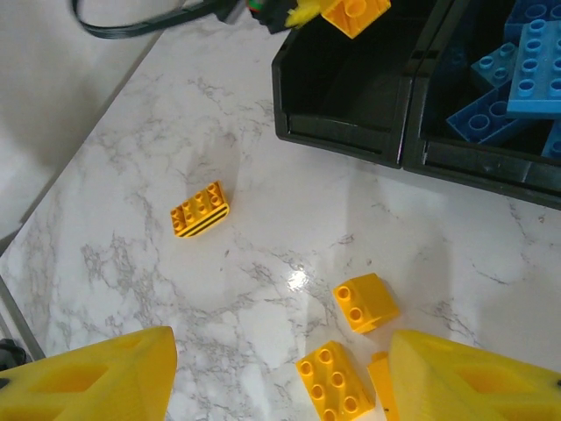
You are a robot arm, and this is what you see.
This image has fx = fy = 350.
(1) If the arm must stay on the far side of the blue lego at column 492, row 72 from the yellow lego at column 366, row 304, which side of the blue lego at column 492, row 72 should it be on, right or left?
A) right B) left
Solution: A
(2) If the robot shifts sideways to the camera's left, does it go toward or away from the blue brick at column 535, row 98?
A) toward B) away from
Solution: B
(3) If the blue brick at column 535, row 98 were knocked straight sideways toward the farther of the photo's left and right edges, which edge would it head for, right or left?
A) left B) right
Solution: A
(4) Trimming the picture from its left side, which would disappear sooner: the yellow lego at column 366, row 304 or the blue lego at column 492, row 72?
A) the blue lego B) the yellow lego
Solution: B
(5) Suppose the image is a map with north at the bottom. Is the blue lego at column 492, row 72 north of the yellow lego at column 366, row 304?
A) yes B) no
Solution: B
